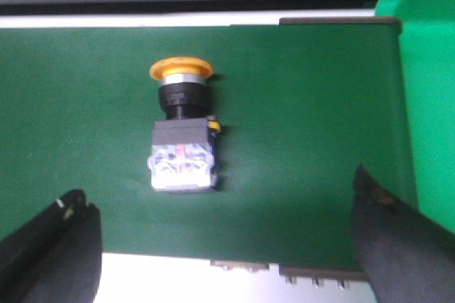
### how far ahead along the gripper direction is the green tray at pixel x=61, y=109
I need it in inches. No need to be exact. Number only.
6

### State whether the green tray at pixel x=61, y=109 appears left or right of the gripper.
left

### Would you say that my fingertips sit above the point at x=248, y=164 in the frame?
no

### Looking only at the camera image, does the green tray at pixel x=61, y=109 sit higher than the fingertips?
yes

